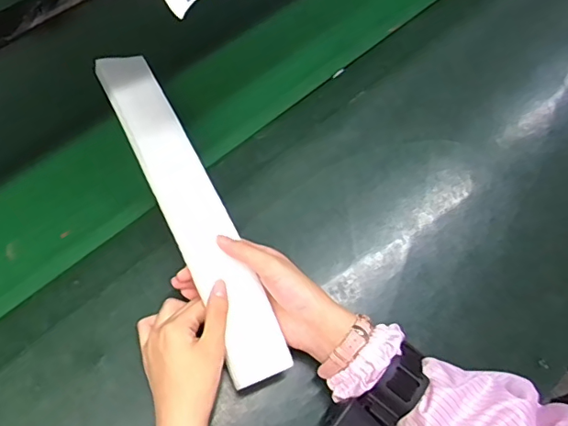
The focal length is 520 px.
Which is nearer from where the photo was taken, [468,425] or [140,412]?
[468,425]

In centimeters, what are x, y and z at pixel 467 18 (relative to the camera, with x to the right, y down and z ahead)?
(24.2, -25.6, 68.5)

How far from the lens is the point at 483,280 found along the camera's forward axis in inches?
20.19

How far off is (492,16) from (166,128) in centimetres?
45.9

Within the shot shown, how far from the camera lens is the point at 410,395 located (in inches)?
16.01

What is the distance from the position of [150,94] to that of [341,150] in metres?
0.216

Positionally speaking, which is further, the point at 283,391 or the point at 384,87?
the point at 384,87

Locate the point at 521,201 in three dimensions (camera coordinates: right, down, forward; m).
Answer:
(0.256, -0.012, 0.559)

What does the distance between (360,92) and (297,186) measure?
0.150 metres

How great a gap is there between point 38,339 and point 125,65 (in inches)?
11.69

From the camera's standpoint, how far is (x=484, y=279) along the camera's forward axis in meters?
0.514

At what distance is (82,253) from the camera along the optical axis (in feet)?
1.677

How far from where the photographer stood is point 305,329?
435mm

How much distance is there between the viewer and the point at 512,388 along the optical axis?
43.3 cm

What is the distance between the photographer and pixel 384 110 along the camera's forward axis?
603 millimetres

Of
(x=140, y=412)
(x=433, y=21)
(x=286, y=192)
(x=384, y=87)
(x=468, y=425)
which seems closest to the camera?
(x=468, y=425)

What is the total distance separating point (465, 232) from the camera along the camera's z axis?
536 millimetres

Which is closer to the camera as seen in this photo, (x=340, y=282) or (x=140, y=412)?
(x=140, y=412)

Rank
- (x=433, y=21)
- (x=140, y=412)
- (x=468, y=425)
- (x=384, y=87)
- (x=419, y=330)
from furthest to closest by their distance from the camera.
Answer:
(x=433, y=21) → (x=384, y=87) → (x=419, y=330) → (x=140, y=412) → (x=468, y=425)

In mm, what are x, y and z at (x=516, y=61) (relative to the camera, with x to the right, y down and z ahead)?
(293, -192, 655)

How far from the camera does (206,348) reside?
411mm

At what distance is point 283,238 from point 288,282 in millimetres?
102

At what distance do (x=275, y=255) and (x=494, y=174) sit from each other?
0.278 m
